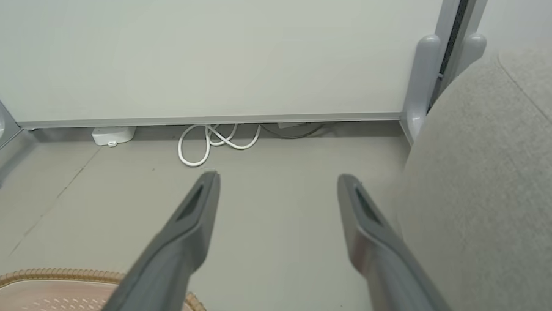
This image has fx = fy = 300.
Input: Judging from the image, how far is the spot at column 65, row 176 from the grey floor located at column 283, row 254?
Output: 54.6 cm.
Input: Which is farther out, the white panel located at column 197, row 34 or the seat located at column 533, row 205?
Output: The white panel.
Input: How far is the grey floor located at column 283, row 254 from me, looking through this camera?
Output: 49.7 cm.
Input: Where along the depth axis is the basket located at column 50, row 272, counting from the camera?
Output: 32.3 cm.
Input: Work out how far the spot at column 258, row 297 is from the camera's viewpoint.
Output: 44.7 cm.
